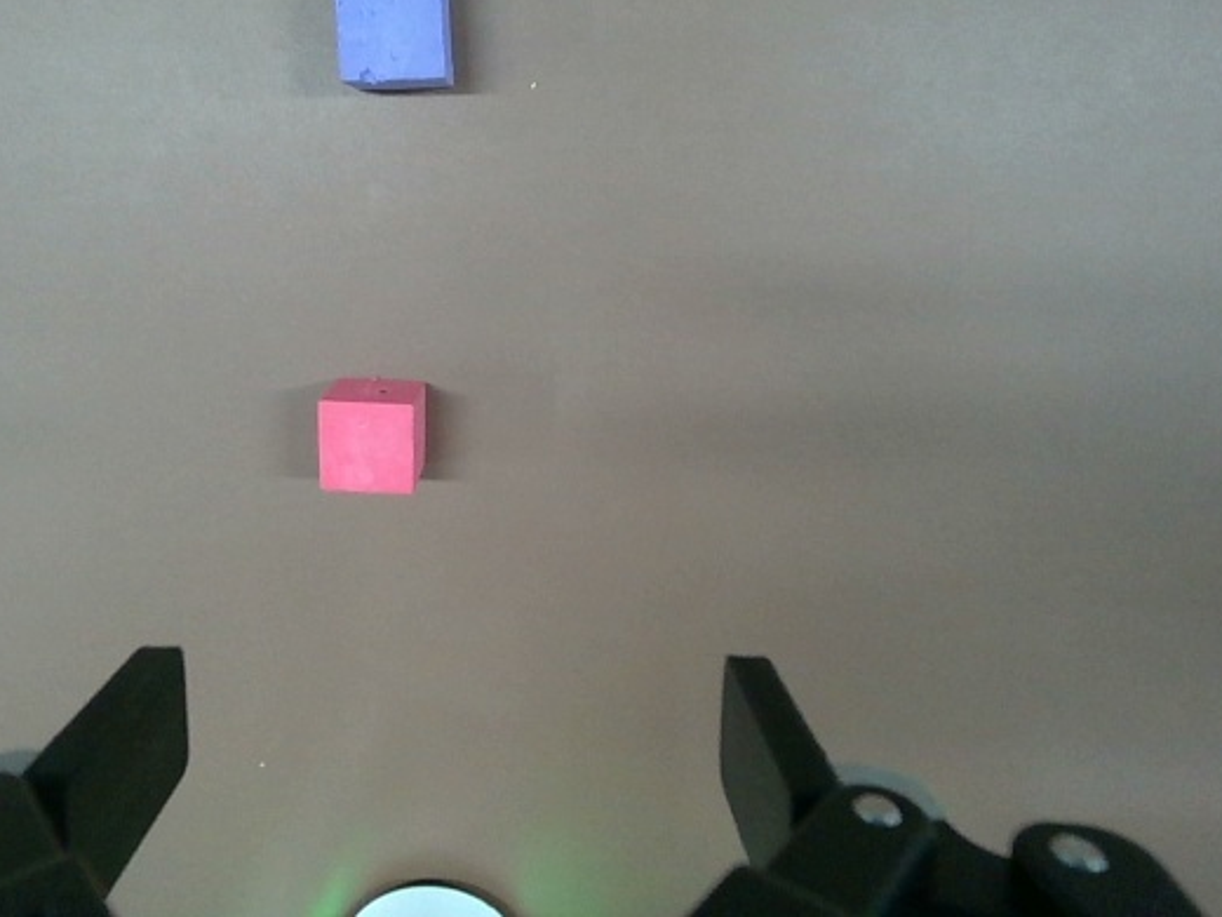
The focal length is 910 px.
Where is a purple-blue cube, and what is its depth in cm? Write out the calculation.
Position in the image: (391, 31)
Edge pixels: (334, 30), (452, 30)
Span in pixels = 452 - 334 = 118 px
Real span ~ 6.7 cm
Depth = focal length * real span / span in pixels = 910 * 6.7 / 118 = 51.7 cm
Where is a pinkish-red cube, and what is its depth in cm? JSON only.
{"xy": [372, 438], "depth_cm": 56.7}
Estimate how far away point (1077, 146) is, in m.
0.580
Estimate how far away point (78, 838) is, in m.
0.117
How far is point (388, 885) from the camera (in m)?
0.705
